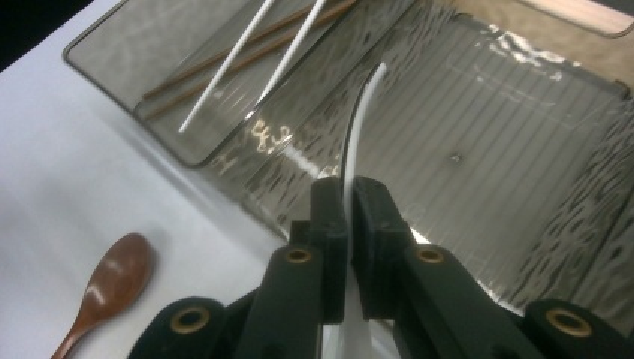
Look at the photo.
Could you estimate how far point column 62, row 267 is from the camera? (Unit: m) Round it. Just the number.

0.25

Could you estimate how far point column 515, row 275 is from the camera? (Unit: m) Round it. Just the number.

0.21

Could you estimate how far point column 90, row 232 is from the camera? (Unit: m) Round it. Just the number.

0.26

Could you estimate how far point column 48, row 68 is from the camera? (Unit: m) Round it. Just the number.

0.33

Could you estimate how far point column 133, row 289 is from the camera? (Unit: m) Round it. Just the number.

0.23

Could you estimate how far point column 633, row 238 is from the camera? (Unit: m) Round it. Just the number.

0.14

